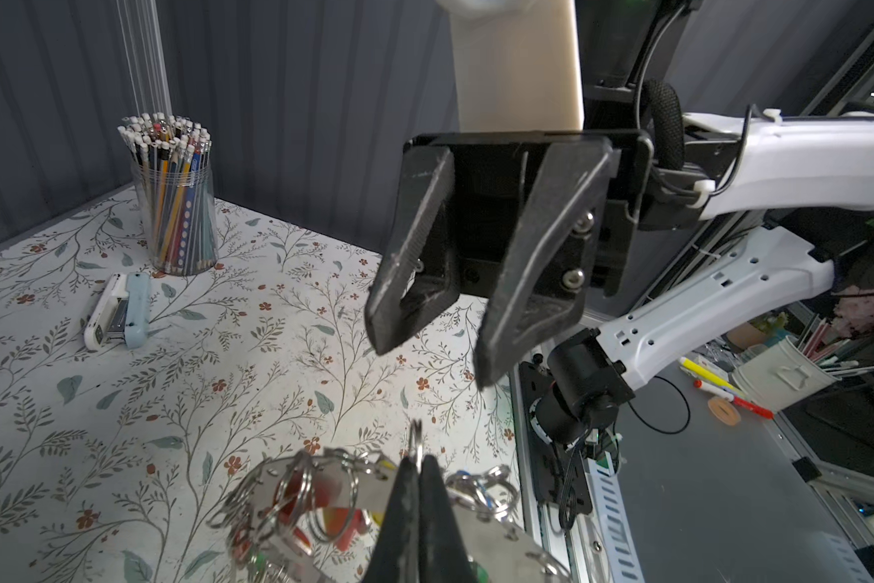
Input: Would a gripper entering from the right border of the photo reach the stapler sooner than one entering from the left border?
Options: no | yes
Output: no
Input: If I widen the canvas only on the side where the stapler lies relative to the gripper, do I extend the right or left edge?
Options: left | right
Output: left
